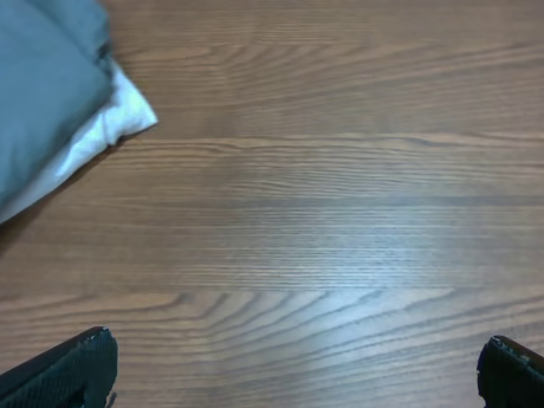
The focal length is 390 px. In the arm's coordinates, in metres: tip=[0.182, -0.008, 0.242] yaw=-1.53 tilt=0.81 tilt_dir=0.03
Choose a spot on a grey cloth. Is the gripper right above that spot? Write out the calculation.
Grey cloth: pixel (17, 57)
Going straight down, the gripper lands at: (295, 353)
Error right in the image ≈ -0.245 m
Error up in the image ≈ 0.240 m
Image right, in the arm's axes = (cos(yaw), sin(yaw)) = (cos(-1.53), sin(-1.53)) = (0.041, -0.999)
Image up, in the arm's axes = (-sin(yaw), cos(yaw)) = (0.999, 0.041)
Move = error right × image right + error up × image up = -0.245 × (0.041, -0.999) + 0.240 × (0.999, 0.041) = (0.230, 0.255) m
New position = tip + move = (0.182, -0.008) + (0.230, 0.255) = (0.412, 0.247) m
Length of the move = √(0.230² + 0.255²) = 0.343 m
Lined up (within 0.02 m)? 0.343 ≥ 0.02, so no
